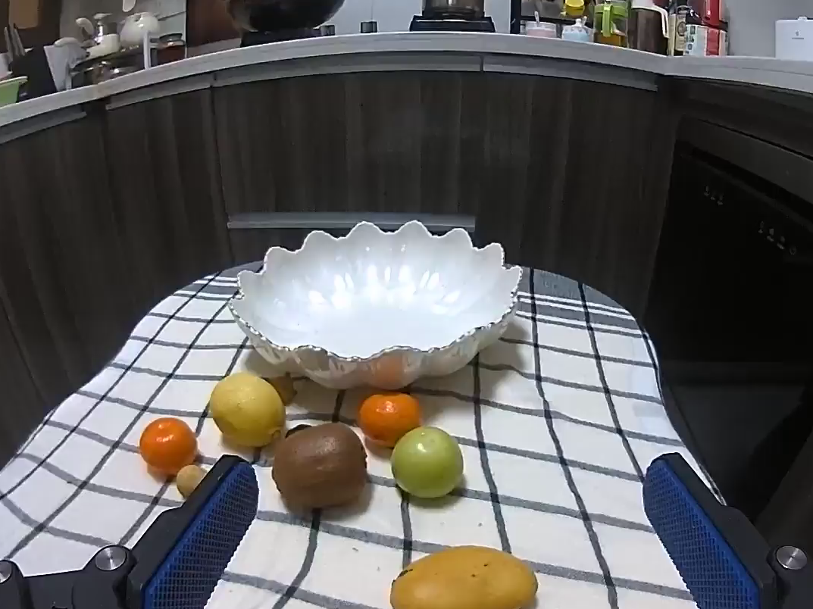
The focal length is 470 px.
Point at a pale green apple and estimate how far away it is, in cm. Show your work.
Location: (426, 461)
Edges: (390, 463), (463, 463)
Span in the image = 463 − 390 = 73 px
True span ≈ 4.8 cm
Distance from the camera = focal length × true span / span in the image = 470 × 4.8 / 73 = 30.9 cm
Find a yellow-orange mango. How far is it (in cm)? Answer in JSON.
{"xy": [463, 590], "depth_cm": 20.3}
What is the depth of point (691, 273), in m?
0.78
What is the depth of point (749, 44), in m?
0.76
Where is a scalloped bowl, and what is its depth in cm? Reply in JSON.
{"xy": [376, 301], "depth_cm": 53.9}
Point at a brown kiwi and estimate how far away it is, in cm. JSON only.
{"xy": [319, 465], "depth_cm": 26.8}
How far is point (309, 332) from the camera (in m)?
0.47
